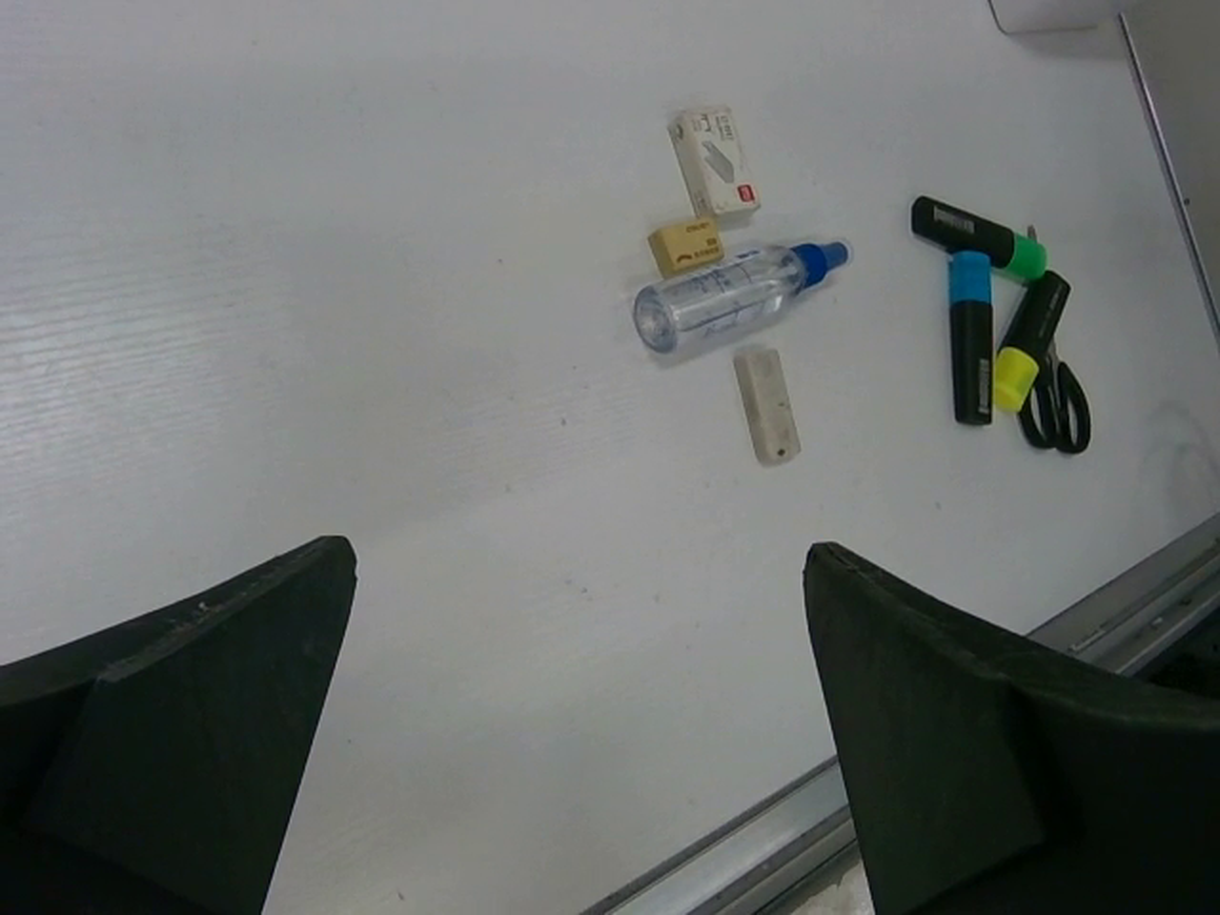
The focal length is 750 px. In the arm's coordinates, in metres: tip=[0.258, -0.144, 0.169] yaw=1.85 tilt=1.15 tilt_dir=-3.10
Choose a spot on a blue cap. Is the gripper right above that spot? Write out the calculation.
Blue cap: at (967, 267)
Spot straight below the gripper: (399, 588)
Offset right in the picture ~ 0.319 m
Offset up in the picture ~ 0.200 m
Picture right, in the arm's axes = (cos(yaw), sin(yaw)) = (cos(1.85), sin(1.85)) = (-0.276, 0.961)
Picture up, in the arm's axes = (-sin(yaw), cos(yaw)) = (-0.961, -0.276)
Move = offset right * picture right + offset up * picture up = 0.319 * (-0.276, 0.961) + 0.200 * (-0.961, -0.276) = (-0.280, 0.251) m
Target = tip + move = (0.258, -0.144) + (-0.280, 0.251) = (-0.022, 0.107) m
Distance to move = sqrt((-0.280)**2 + 0.251**2) = 0.376 m
Lined up (within 0.02 m)? 0.376 >= 0.02, so no
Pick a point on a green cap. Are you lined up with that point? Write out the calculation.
Green cap: at (1026, 265)
Spot straight below the gripper: (399, 588)
Offset right in the picture ~ 0.375 m
Offset up in the picture ~ 0.214 m
Picture right, in the arm's axes = (cos(yaw), sin(yaw)) = (cos(1.85), sin(1.85)) = (-0.276, 0.961)
Picture up, in the arm's axes = (-sin(yaw), cos(yaw)) = (-0.961, -0.276)
Move = offset right * picture right + offset up * picture up = 0.375 * (-0.276, 0.961) + 0.214 * (-0.961, -0.276) = (-0.309, 0.301) m
Target = tip + move = (0.258, -0.144) + (-0.309, 0.301) = (-0.051, 0.157) m
Distance to move = sqrt((-0.309)**2 + 0.301**2) = 0.431 m
Lined up (within 0.02 m)? 0.431 >= 0.02, so no
